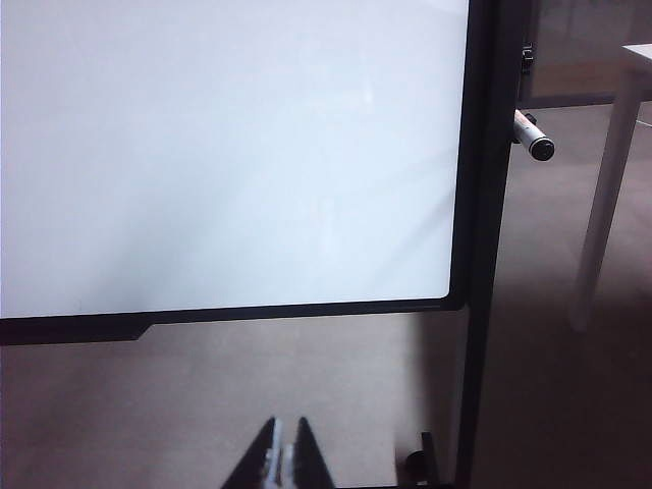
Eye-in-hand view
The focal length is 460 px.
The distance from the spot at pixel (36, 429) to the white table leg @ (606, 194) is 1580 mm.
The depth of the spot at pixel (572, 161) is 2299 mm.
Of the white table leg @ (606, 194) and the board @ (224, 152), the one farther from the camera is the white table leg.
